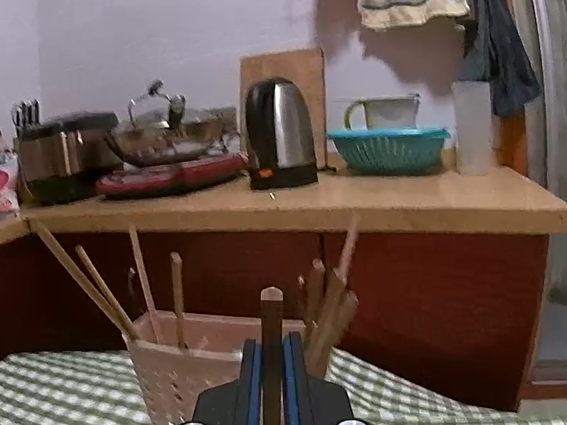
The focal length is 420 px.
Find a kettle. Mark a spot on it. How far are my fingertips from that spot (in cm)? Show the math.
Where the fingertips would meet: pixel (272, 362), depth ≈ 12.9 cm
Kettle: pixel (281, 142), depth ≈ 82.3 cm
Ahead = object depth - fingertip depth = 82.3 - 12.9 = 69.4 cm
Right of the fingertips ≈ 2.3 cm
Down from the fingertips ≈ -24.8 cm
Distance = √(ahead² + right² + down²) = √(69.4² + 2.3² + (-24.8)²) = 73.7 cm
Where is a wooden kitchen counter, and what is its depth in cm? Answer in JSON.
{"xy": [301, 210], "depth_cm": 66.1}
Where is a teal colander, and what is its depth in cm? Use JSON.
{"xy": [386, 149], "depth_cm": 87.2}
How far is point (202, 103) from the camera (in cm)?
128.9
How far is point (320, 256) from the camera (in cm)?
68.9
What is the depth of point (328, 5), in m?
1.07
